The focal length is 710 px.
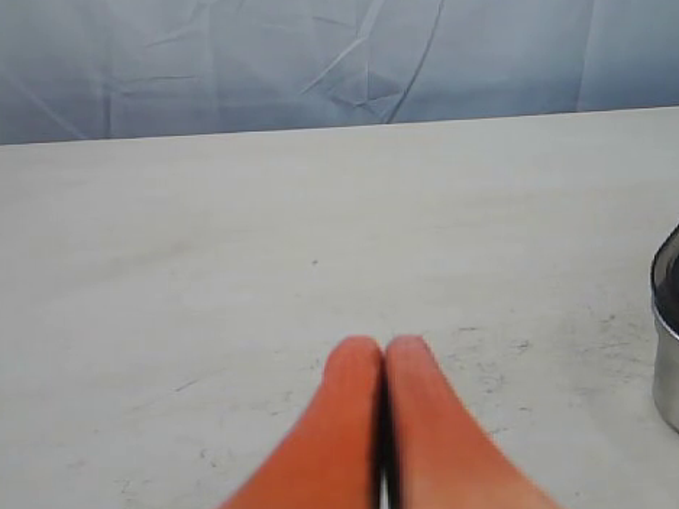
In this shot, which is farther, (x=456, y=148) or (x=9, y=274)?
(x=456, y=148)

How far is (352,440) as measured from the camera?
8.6cm

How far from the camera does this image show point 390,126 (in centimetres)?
69.6

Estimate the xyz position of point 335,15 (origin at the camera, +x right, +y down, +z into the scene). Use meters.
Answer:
(-0.005, -0.239, 0.699)

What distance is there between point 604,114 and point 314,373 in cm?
47.5

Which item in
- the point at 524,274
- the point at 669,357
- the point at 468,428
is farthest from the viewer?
the point at 524,274

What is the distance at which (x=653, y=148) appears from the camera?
65.2 cm

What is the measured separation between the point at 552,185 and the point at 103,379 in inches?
14.95

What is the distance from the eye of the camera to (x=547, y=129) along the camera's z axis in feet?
2.257

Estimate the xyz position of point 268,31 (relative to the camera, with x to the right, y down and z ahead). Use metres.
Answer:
(-0.071, -0.222, 0.700)

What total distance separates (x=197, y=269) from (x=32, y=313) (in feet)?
0.335

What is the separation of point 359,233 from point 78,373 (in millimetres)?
214

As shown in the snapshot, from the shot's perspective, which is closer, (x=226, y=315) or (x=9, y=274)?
(x=226, y=315)

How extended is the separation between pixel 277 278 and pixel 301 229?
6.4 centimetres

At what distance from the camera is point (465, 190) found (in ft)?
1.922

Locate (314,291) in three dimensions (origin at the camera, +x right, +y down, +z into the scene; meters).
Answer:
(-0.016, 0.024, 0.470)

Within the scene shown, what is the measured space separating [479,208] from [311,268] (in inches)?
6.01

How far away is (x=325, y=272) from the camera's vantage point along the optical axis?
48.7 cm

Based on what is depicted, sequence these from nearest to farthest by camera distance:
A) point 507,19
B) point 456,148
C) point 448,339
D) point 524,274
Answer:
point 448,339 → point 524,274 → point 456,148 → point 507,19

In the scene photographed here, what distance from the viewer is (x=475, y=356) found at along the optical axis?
1.362 feet

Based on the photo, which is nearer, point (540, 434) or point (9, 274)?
point (540, 434)

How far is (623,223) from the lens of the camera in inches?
21.16

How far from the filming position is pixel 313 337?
0.432 metres
